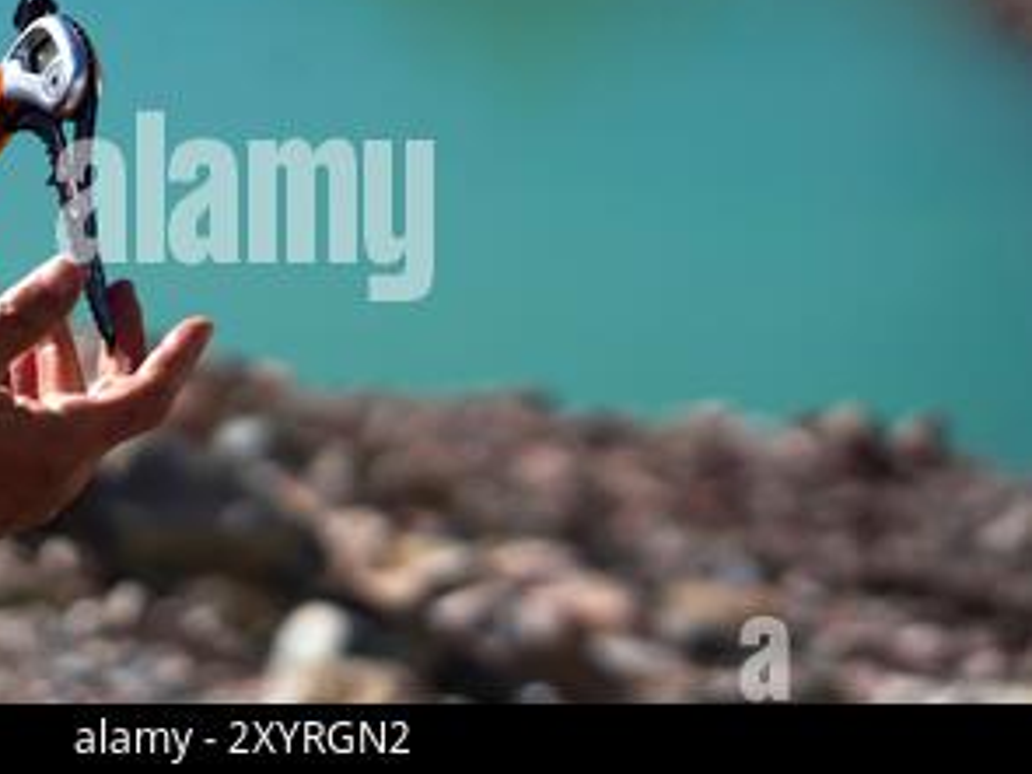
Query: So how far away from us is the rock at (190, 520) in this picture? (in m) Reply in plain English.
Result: The rock at (190, 520) lies at roughly 3.40 m from the camera.
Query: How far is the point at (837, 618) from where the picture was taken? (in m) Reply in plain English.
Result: The photo places the point at (837, 618) at a depth of 3.80 m.
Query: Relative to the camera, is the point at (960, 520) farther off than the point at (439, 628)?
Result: yes
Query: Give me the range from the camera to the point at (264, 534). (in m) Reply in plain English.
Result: The point at (264, 534) has a depth from the camera of 3.39 m.
